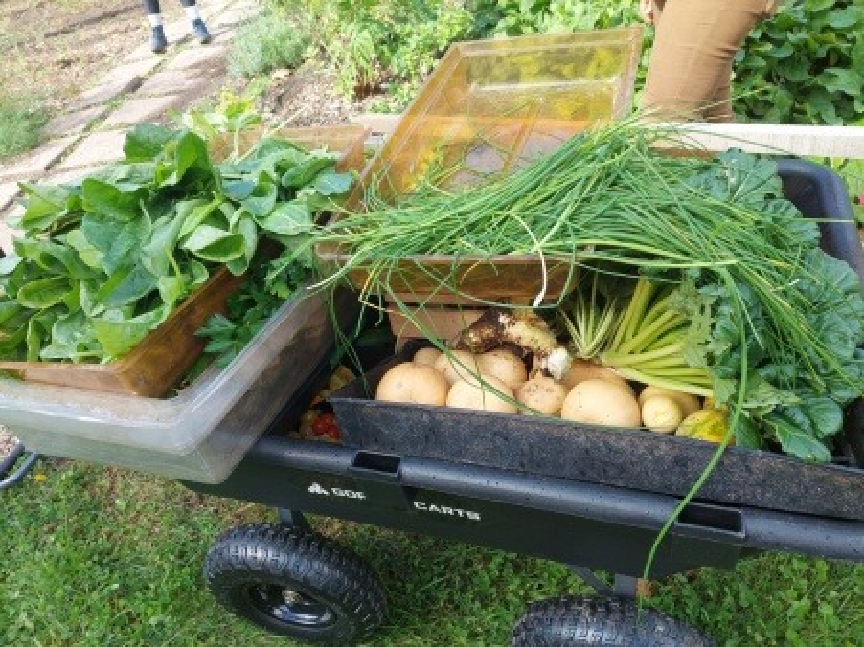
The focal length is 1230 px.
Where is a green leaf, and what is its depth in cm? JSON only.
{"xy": [52, 257], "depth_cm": 179.6}
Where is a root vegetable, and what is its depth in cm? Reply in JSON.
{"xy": [518, 335], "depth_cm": 183.3}
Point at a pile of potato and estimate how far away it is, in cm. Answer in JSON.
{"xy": [545, 393], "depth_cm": 177.4}
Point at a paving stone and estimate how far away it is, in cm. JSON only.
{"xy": [140, 110], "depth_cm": 444.2}
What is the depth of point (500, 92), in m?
2.33
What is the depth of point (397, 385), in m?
1.83
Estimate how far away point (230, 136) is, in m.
2.19
